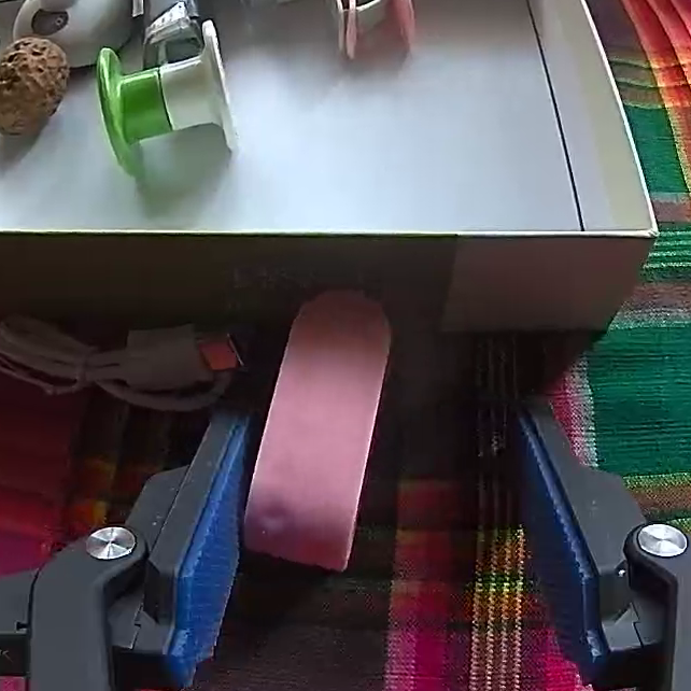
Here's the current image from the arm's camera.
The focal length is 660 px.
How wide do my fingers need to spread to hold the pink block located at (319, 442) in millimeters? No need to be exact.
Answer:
17 mm.
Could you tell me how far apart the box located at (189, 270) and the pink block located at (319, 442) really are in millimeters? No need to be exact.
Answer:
41 mm.
